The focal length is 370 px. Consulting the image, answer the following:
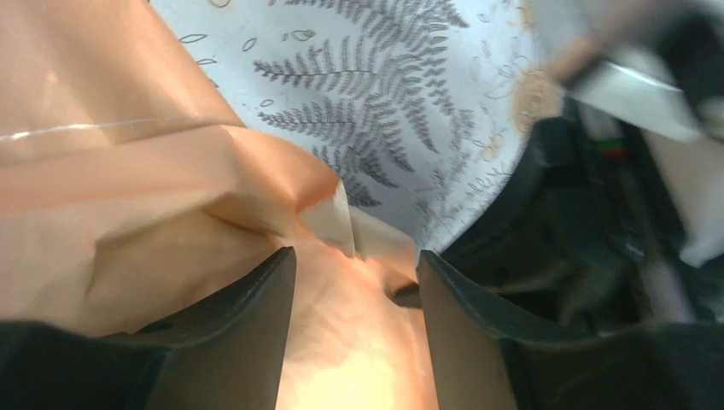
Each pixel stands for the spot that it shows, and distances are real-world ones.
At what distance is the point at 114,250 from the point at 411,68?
14.7cm

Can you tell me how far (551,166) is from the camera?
0.110 metres

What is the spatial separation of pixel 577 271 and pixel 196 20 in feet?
0.502

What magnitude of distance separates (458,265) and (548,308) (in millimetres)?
39

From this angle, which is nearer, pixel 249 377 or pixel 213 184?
pixel 249 377

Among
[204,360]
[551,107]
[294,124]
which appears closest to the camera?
[204,360]

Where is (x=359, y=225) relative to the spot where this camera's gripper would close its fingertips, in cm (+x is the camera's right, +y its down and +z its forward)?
(0.0, -1.2, 0.3)

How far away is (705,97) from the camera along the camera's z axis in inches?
2.37

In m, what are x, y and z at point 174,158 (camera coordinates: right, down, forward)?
(-0.063, -0.017, 0.122)

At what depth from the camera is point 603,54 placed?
0.062 m

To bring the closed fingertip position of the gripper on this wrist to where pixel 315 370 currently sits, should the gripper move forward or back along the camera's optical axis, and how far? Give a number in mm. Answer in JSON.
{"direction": "forward", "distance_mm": 22}

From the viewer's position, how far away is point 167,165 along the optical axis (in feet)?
0.398

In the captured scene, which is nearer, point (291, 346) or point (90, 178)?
point (90, 178)

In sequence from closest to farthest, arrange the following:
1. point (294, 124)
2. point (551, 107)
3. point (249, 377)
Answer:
point (249, 377), point (294, 124), point (551, 107)

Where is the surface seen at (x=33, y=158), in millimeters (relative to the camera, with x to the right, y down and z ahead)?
(-97, -15, 106)

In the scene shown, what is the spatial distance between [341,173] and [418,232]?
6.0 cm

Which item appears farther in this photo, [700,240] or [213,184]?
[213,184]

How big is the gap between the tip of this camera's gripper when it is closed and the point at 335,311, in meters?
0.042

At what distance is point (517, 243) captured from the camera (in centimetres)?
12.8

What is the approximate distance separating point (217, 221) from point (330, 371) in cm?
9.2

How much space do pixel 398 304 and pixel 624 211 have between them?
0.124 m

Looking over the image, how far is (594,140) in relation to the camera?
10.9 centimetres

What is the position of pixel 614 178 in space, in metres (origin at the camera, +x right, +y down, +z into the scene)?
(0.070, -0.008, 0.102)

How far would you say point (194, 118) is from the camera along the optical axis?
0.128 meters

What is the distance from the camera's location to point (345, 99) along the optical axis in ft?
0.552

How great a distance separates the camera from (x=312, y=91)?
16.0 cm

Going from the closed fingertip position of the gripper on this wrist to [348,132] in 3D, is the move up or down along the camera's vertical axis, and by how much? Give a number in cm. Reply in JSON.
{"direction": "up", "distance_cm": 5.4}
